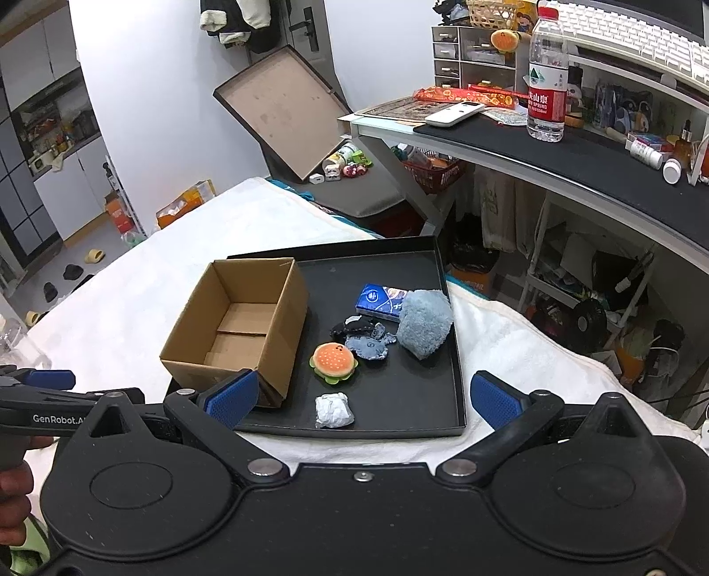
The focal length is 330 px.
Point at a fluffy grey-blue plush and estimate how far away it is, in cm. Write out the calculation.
Pixel: (426, 314)
Edges: (419, 359), (431, 291)
Apparent size = sqrt((431 - 419)^2 + (359 - 291)^2) = 69 px
Real size ≈ 8.9 cm
Distance from the camera = focal length * real size / apparent size = 330 * 8.9 / 69 = 42.6 cm
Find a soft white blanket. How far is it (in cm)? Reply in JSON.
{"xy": [109, 331], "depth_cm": 54.4}
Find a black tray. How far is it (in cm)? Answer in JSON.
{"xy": [399, 397], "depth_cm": 39.7}
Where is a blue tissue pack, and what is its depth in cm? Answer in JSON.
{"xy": [377, 301], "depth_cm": 48.7}
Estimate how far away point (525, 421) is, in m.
0.072
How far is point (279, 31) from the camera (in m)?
1.101
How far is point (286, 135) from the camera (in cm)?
90.3
